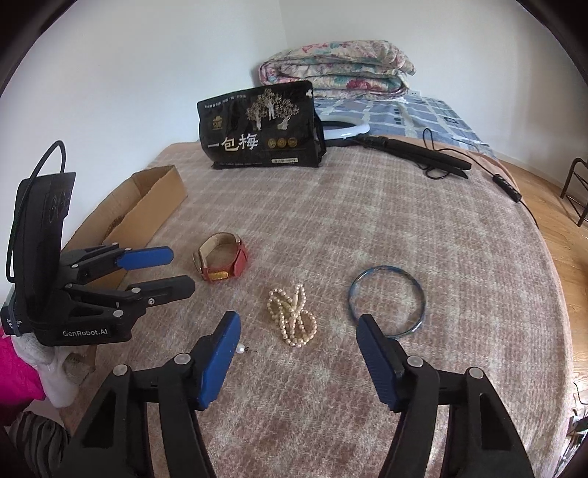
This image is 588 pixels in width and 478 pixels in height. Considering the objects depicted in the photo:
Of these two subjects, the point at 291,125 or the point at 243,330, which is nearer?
the point at 243,330

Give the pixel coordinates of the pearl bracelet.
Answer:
(292,316)

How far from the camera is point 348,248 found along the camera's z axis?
227 mm

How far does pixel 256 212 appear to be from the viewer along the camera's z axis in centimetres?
29.2

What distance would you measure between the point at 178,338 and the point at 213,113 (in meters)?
0.387

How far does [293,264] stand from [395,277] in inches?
3.91

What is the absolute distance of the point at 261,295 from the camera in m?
0.205

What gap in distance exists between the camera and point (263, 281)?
214 mm

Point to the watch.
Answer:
(221, 262)

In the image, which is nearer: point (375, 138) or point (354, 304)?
point (354, 304)

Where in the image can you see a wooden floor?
(544, 206)

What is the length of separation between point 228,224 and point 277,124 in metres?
0.193

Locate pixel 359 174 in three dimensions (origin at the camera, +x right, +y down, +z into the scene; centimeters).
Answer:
(9.8, -12.5, 32.4)

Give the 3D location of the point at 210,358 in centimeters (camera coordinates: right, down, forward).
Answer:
(-3.2, 3.8, 7.4)

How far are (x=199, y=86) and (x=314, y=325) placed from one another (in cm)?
94.3

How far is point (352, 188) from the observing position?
0.987ft

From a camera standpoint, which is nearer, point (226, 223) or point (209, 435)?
point (209, 435)

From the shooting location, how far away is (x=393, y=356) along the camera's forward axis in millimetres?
75

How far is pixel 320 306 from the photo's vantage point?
0.187m

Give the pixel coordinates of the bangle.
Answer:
(387,300)

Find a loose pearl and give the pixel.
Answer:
(240, 348)

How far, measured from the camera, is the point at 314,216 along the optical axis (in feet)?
0.876

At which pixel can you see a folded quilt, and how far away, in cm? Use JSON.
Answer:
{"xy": [336, 68], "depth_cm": 76.7}
